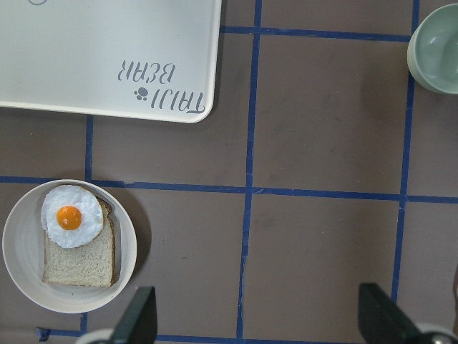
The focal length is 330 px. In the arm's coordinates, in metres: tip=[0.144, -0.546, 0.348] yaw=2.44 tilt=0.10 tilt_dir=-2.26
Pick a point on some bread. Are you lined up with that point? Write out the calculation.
Bread: at (86, 264)
Going straight down, the gripper lands at: (239, 210)
Offset right in the picture: about -0.231 m
Offset up in the picture: about -0.076 m
Picture right, in the arm's axes = (cos(yaw), sin(yaw)) = (cos(2.44), sin(2.44)) = (-0.764, 0.645)
Picture up, in the arm's axes = (-sin(yaw), cos(yaw)) = (-0.645, -0.764)
Move = offset right * picture right + offset up * picture up = -0.231 * (-0.764, 0.645) + (-0.076) * (-0.645, -0.764) = (0.226, -0.091) m
New position = tip + move = (0.144, -0.546) + (0.226, -0.091) = (0.370, -0.637) m
Distance to move = sqrt(0.226^2 + (-0.091)^2) = 0.244 m
Lined up (within 0.02 m)? 0.244 >= 0.02, so no
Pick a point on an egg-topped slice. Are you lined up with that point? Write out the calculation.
Egg-topped slice: at (72, 218)
Going straight down, the gripper lands at: (239, 210)
Offset right in the picture: about -0.243 m
Offset up in the picture: about -0.004 m
Picture right, in the arm's axes = (cos(yaw), sin(yaw)) = (cos(2.44), sin(2.44)) = (-0.764, 0.645)
Picture up, in the arm's axes = (-sin(yaw), cos(yaw)) = (-0.645, -0.764)
Move = offset right * picture right + offset up * picture up = -0.243 * (-0.764, 0.645) + (-0.004) * (-0.645, -0.764) = (0.188, -0.154) m
New position = tip + move = (0.144, -0.546) + (0.188, -0.154) = (0.332, -0.700) m
Distance to move = sqrt(0.188^2 + (-0.154)^2) = 0.243 m
Lined up (within 0.02 m)? 0.243 >= 0.02, so no
